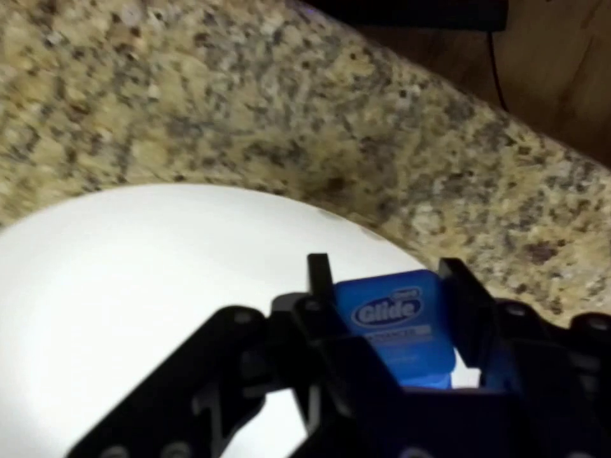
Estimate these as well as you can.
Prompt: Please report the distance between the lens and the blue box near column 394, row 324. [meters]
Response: 0.150

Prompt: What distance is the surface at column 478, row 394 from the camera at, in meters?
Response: 0.096

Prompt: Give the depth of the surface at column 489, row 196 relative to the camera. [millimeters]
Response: 272

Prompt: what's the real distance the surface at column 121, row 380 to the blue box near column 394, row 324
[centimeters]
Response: 19.9

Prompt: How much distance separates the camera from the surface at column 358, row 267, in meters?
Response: 0.274

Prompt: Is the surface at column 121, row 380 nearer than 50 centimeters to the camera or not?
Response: yes

